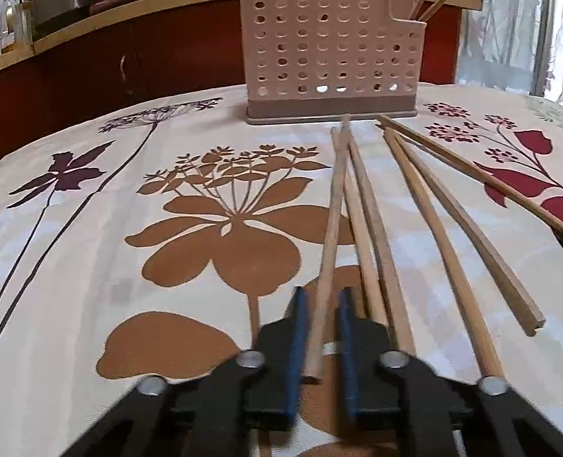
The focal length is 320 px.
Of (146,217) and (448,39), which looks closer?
(146,217)

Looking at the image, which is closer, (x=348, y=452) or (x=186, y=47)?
(x=348, y=452)

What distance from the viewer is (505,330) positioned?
0.353 feet

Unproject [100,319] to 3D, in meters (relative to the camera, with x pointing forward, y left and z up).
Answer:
(0.131, 0.087, -0.043)

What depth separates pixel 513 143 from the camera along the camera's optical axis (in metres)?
0.259

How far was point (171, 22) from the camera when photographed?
1.871 feet

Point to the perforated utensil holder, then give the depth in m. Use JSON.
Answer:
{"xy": [332, 55], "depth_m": 0.266}

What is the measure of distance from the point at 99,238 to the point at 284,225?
0.385ft

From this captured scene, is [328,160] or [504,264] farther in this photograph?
[328,160]

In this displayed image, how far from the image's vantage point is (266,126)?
30.2cm

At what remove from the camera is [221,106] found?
37.1 cm

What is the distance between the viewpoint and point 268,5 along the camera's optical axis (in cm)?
23.5

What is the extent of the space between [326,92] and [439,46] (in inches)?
18.53

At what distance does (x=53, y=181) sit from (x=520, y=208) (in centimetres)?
39.6

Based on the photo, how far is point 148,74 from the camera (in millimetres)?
651

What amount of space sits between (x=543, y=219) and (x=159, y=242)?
240 millimetres

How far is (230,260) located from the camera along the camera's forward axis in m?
0.157

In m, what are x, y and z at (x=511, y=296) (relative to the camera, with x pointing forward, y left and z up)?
(0.120, -0.106, -0.033)
